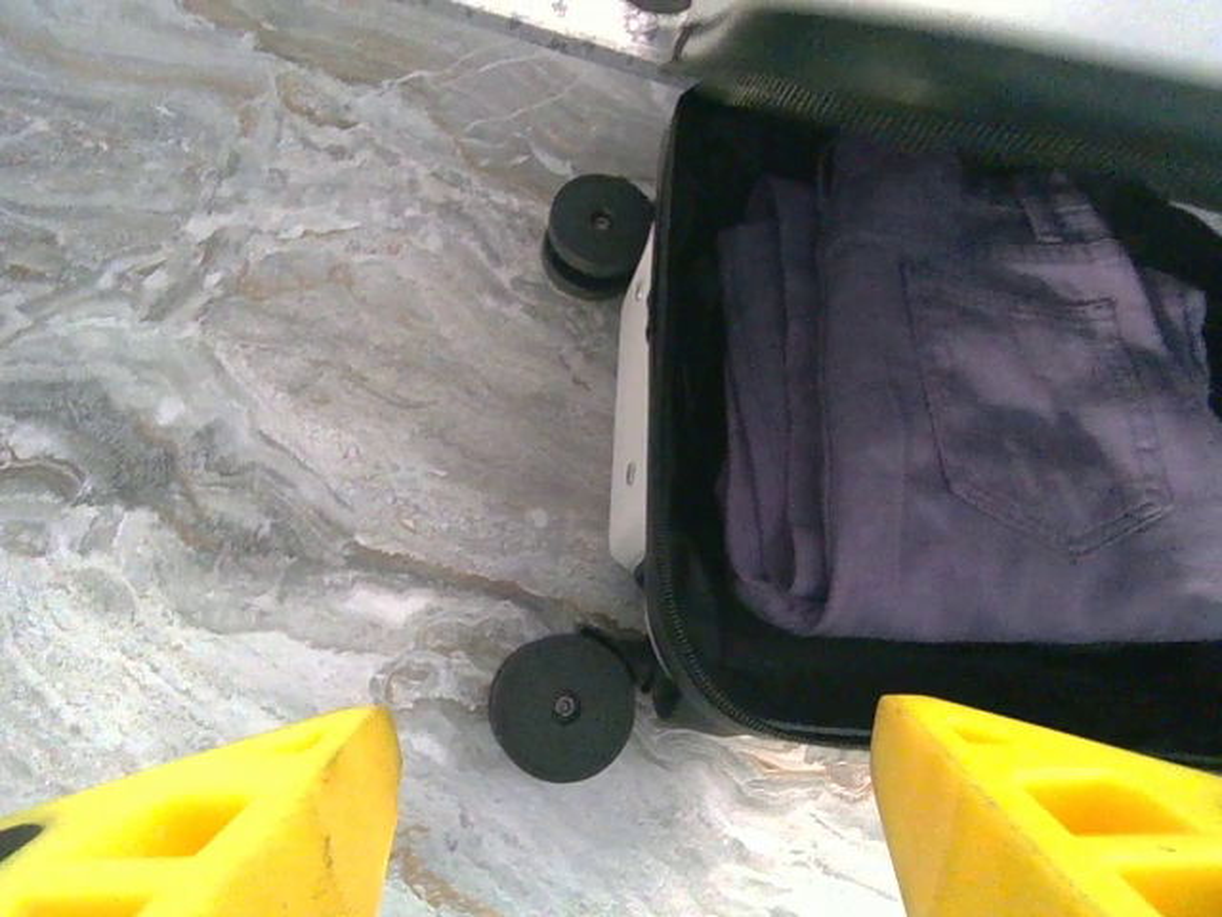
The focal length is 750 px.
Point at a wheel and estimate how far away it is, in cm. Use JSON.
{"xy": [562, 702], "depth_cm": 29.9}
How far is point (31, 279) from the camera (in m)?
0.350
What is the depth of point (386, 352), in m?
0.385
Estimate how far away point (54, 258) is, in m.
0.357
